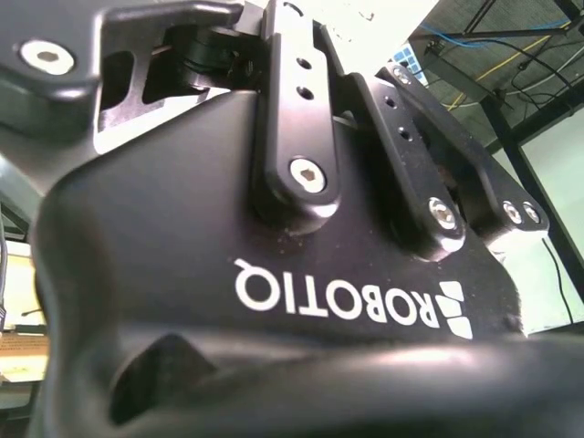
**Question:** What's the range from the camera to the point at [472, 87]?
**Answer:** 50.4 inches

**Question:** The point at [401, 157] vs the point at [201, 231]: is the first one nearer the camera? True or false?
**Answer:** false

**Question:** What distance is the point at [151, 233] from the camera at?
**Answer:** 2.5 inches

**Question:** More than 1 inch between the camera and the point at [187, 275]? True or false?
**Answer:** true

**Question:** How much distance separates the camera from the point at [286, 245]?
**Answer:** 2.8 inches

